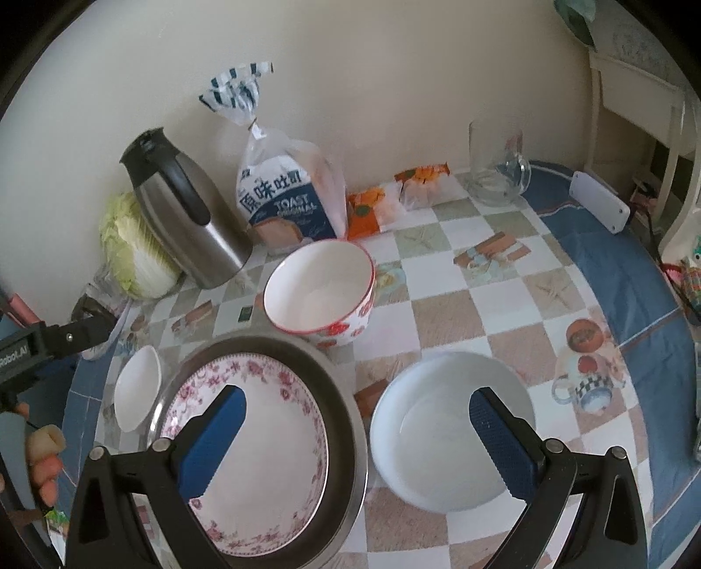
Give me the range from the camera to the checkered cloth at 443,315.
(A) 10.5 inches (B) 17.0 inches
(A) 10.5 inches
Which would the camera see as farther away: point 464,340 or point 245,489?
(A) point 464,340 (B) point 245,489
(A) point 464,340
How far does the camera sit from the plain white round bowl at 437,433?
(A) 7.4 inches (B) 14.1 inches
(A) 7.4 inches
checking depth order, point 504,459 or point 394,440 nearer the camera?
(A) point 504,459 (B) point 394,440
(A) point 504,459
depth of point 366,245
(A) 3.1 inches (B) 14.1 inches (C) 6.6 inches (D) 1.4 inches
(B) 14.1 inches
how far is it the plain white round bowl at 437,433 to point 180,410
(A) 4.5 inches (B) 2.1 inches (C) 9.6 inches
(C) 9.6 inches
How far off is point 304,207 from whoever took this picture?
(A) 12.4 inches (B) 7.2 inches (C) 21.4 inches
(A) 12.4 inches
